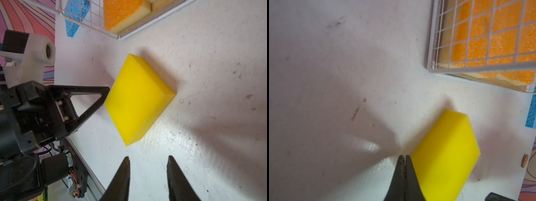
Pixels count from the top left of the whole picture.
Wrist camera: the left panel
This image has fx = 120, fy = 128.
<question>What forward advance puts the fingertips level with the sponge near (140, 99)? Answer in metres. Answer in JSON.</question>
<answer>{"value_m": 0.054}</answer>
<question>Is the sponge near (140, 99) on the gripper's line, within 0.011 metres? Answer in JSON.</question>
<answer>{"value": false}</answer>
